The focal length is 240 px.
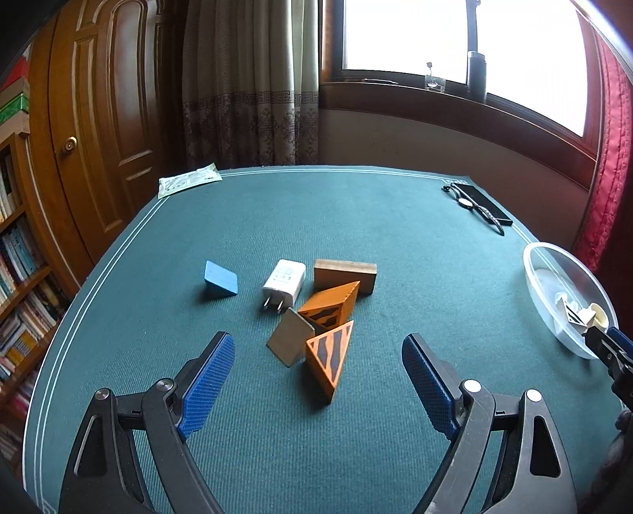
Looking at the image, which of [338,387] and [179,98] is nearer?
[338,387]

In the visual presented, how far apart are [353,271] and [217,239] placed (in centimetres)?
19.1

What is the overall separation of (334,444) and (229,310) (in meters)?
0.15

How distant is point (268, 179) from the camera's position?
1.506 ft

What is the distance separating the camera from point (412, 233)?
32.4cm

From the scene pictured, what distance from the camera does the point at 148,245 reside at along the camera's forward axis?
11.63 inches

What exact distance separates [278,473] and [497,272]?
13.10 inches

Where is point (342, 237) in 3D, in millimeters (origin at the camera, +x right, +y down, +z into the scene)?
(33, -40, 313)

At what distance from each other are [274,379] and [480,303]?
0.742 ft

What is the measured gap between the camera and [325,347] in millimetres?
160

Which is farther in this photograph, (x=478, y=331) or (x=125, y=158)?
(x=125, y=158)

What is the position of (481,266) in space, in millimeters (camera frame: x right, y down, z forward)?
(221, -2, 273)

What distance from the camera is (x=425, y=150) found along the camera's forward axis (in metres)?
0.68

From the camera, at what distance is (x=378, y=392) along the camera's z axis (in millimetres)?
162

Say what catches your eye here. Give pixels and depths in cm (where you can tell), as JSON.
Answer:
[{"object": "brown block", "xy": [343, 274], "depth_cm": 22.7}, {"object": "clear bowl", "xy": [542, 292]}, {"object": "white charger plug", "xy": [284, 280], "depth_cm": 21.9}, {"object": "pale wooden block", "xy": [289, 342], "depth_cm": 18.2}, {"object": "watch", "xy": [479, 208], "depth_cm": 38.2}, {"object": "blue wedge", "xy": [221, 279], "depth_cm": 22.8}]

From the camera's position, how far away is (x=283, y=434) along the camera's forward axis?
13.7 cm

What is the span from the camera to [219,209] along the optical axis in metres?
0.37

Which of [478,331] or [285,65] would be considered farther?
[285,65]
